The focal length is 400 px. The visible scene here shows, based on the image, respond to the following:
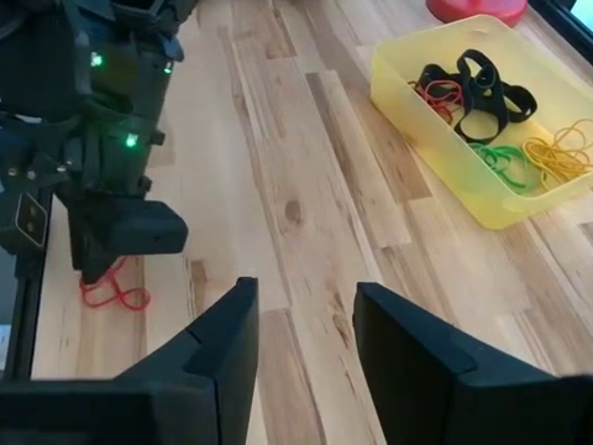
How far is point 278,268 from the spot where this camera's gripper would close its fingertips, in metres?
0.274

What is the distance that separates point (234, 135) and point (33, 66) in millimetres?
262

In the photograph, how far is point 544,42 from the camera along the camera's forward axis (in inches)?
24.13

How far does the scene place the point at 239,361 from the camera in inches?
2.91

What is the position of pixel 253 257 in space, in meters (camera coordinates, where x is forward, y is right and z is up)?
(0.387, -0.042, -0.034)

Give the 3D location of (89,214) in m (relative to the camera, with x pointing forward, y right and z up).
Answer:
(0.278, -0.148, 0.006)

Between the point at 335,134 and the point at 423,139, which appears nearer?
the point at 423,139

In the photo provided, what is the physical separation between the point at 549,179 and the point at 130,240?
43.9cm

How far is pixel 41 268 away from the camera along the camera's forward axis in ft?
1.191

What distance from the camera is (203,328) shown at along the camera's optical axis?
0.244ft

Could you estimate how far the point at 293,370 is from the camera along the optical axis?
0.331 meters

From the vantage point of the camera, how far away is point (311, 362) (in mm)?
335

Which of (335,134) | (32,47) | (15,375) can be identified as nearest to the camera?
(32,47)

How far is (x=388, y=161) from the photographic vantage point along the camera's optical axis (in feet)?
1.525

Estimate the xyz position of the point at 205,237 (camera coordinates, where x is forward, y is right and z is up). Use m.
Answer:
(0.396, -0.091, -0.015)

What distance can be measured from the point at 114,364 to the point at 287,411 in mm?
147

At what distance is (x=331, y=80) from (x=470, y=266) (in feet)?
0.979

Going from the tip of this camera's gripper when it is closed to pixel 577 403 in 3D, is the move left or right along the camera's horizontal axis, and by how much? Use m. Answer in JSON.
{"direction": "right", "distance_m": 0.022}

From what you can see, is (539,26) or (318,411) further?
(539,26)

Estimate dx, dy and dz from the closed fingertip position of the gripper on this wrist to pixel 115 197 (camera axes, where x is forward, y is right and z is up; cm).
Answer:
(16.6, -13.2, 3.7)

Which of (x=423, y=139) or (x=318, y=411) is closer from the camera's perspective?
(x=318, y=411)

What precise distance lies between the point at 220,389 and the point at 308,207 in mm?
366

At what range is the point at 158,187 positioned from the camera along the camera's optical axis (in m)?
0.426

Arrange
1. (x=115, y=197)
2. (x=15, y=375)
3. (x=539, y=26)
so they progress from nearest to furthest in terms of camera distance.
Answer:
1. (x=115, y=197)
2. (x=15, y=375)
3. (x=539, y=26)

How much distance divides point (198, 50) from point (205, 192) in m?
0.258

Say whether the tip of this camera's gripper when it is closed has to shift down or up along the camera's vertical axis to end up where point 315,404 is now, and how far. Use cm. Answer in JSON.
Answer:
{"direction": "down", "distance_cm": 12.5}

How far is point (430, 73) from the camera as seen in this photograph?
0.513 metres
